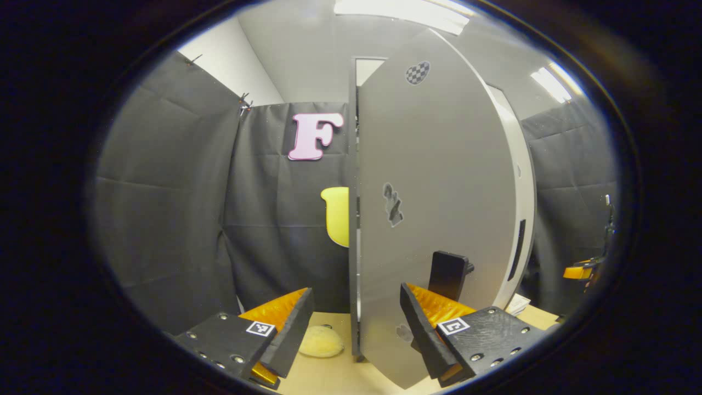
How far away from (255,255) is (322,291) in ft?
1.272

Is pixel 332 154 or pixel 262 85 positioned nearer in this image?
pixel 332 154

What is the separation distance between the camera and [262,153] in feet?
2.725

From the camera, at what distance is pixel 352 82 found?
33.2 centimetres

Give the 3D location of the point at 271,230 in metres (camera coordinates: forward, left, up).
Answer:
(0.764, 0.380, -0.166)

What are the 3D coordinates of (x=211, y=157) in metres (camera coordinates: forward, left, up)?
(0.644, 0.690, 0.242)

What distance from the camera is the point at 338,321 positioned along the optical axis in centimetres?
69.2

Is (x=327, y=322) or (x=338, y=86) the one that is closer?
(x=327, y=322)

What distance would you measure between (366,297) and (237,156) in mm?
959

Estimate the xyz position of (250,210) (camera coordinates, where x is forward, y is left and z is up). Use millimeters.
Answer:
(758, 489, -60)

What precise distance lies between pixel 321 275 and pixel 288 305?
0.752 meters

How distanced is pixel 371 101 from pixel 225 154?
2.745 ft

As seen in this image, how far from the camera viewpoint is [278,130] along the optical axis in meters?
0.876

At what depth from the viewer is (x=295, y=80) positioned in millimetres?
1982

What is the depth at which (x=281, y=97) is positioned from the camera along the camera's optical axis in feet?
7.774

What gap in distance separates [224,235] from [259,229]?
0.679 ft

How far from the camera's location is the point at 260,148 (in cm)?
83.2

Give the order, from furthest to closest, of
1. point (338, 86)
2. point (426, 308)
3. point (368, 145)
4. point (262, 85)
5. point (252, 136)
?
point (338, 86) > point (262, 85) > point (252, 136) > point (368, 145) > point (426, 308)

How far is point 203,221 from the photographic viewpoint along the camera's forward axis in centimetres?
57.3

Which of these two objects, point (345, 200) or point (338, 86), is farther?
point (338, 86)

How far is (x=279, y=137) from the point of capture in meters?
0.869

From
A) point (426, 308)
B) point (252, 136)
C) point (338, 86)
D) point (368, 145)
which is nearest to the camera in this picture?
point (426, 308)

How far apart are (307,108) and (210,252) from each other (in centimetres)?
105.6
